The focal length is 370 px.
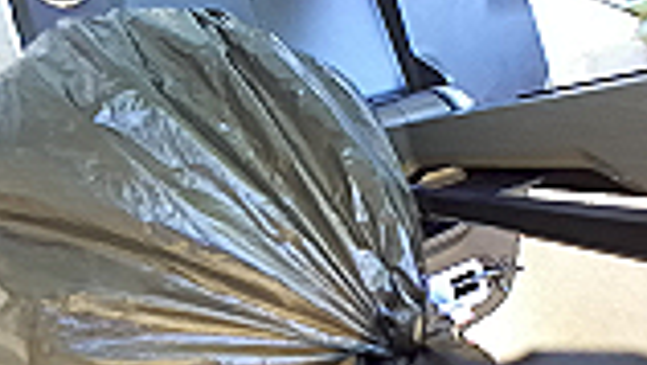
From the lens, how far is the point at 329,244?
0.13 metres

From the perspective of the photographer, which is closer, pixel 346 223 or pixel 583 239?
pixel 346 223

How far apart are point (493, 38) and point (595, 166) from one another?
46.0cm

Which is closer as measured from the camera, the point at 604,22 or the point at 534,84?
the point at 534,84

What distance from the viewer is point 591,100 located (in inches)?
5.65

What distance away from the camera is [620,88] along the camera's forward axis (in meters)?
0.13

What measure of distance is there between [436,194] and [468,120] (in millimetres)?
71

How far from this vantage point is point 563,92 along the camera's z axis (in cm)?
17.8

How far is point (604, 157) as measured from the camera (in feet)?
0.48

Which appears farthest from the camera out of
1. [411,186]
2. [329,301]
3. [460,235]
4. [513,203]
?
[460,235]

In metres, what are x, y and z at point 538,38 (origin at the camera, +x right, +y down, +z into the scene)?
(0.331, -0.221, 0.574)

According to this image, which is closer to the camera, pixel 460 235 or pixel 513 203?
pixel 513 203

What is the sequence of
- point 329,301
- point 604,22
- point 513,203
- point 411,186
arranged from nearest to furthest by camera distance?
point 329,301 → point 513,203 → point 411,186 → point 604,22

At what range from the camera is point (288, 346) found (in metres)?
0.12

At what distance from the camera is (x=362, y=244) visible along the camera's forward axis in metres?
0.13

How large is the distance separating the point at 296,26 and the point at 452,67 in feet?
0.73

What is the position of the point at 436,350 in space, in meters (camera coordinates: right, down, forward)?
(0.031, 0.047, 0.104)

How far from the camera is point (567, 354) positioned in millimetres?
73

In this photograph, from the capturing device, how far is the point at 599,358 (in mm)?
70

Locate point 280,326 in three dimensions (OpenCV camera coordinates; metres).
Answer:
(-0.014, 0.045, 0.117)

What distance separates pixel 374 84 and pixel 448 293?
30.2 cm

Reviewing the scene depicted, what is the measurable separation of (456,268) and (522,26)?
379 mm
